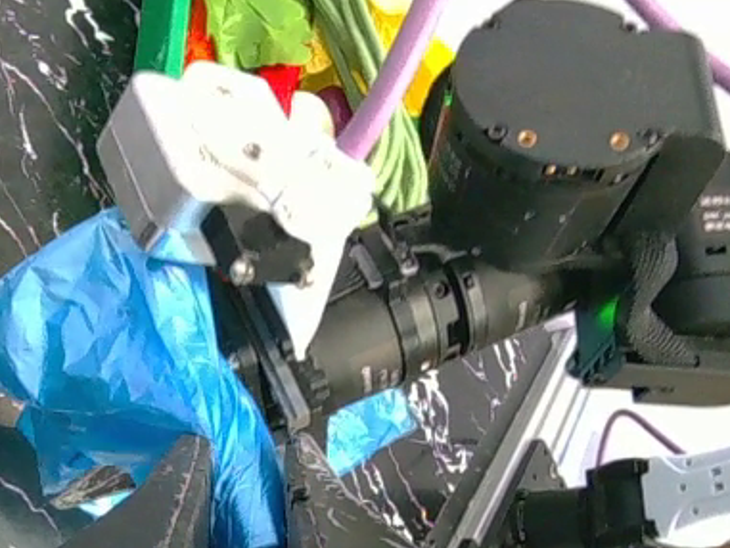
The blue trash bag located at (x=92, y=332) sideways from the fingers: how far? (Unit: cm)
Best guess: 3.4 cm to the left.
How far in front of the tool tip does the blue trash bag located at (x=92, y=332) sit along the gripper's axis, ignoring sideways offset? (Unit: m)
About 0.029 m.
